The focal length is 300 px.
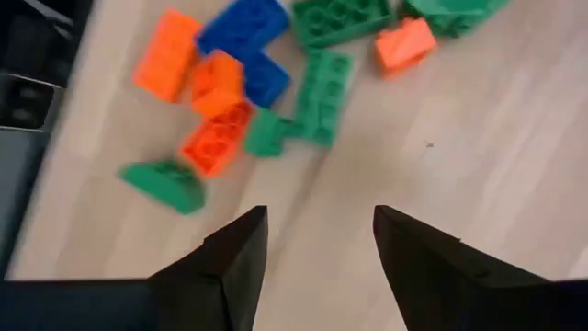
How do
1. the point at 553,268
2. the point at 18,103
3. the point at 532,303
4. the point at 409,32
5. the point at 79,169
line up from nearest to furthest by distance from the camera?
the point at 532,303
the point at 409,32
the point at 553,268
the point at 18,103
the point at 79,169

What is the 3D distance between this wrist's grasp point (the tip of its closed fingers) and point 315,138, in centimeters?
11.3

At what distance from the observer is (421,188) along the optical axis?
0.22 metres

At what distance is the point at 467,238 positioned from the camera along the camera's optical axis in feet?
0.72

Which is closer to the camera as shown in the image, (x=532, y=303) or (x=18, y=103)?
(x=532, y=303)

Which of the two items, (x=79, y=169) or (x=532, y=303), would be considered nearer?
(x=532, y=303)

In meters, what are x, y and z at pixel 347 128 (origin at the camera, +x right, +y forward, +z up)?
(0.041, 0.230, 0.030)

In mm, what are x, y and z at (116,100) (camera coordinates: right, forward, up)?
(-162, 265, 60)

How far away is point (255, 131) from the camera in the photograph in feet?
0.69

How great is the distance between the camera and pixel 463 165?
21.8cm

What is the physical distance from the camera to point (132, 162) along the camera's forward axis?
265 millimetres

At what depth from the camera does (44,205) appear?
0.28 metres

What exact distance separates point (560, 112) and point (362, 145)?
0.14m

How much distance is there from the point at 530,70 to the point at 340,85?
135 millimetres

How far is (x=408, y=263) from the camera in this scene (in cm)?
8.1

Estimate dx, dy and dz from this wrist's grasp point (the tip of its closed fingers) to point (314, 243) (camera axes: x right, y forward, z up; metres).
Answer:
(0.005, 0.130, -0.043)

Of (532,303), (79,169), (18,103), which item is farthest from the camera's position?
(79,169)

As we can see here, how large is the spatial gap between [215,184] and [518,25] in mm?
257

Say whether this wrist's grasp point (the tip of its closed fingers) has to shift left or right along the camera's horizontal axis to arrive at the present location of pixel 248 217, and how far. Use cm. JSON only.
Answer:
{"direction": "left", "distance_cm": 2.5}

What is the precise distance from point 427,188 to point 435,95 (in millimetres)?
70

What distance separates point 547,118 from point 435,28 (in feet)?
0.33

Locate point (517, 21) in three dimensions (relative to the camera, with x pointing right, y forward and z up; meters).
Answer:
(0.157, 0.207, 0.102)

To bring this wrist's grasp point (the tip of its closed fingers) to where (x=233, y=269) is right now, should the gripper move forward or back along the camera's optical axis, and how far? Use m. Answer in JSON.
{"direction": "back", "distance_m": 0.044}

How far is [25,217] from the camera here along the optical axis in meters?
0.29

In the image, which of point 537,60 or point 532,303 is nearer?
point 532,303

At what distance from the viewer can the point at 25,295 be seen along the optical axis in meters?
0.03

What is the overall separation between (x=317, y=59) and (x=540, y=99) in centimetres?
16.0
